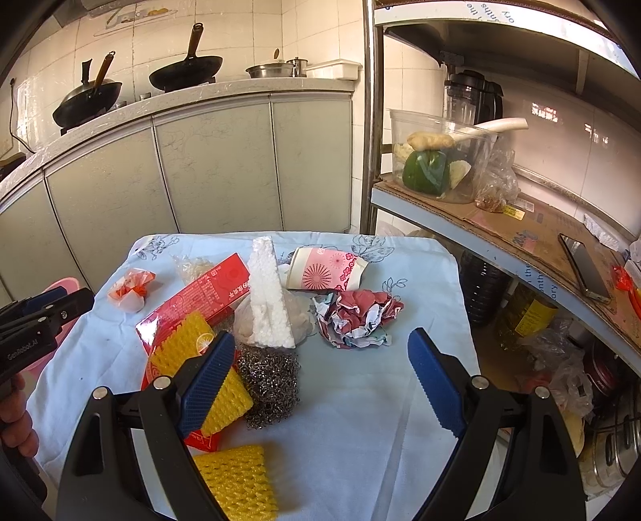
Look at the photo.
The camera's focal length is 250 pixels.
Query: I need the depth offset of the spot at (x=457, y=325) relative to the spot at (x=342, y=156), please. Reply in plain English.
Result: -31 in, approximately.
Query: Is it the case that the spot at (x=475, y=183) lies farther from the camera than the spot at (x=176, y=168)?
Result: Nope.
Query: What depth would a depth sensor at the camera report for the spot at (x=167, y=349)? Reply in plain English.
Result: 6 in from the camera.
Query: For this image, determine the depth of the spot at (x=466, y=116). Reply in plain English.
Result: Maybe 18 in.
